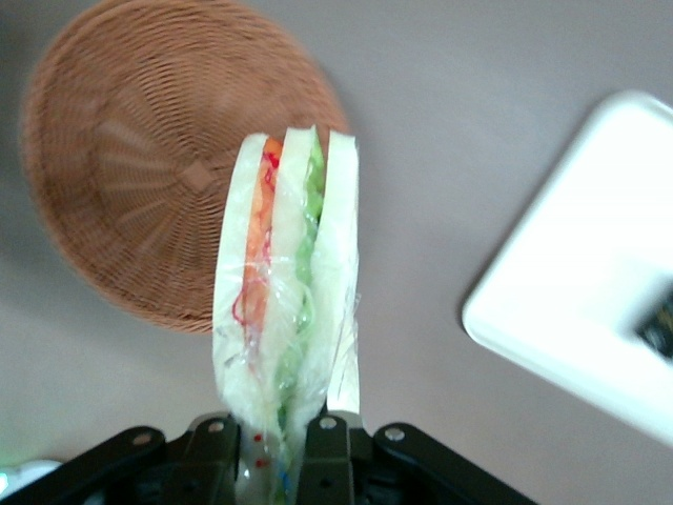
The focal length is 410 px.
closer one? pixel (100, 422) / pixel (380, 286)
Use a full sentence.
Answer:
Of pixel (100, 422) and pixel (380, 286), nearest the camera position is pixel (380, 286).
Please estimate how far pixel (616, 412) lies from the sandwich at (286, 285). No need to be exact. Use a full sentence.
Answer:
distance from pixel (616, 412) to the sandwich at (286, 285) is roughly 19 inches
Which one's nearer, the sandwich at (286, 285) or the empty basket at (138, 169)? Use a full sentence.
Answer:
The nearer to the camera, of the sandwich at (286, 285) and the empty basket at (138, 169), is the sandwich.
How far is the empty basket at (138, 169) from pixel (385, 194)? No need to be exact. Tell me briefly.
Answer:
The empty basket at (138, 169) and pixel (385, 194) are 10 inches apart.
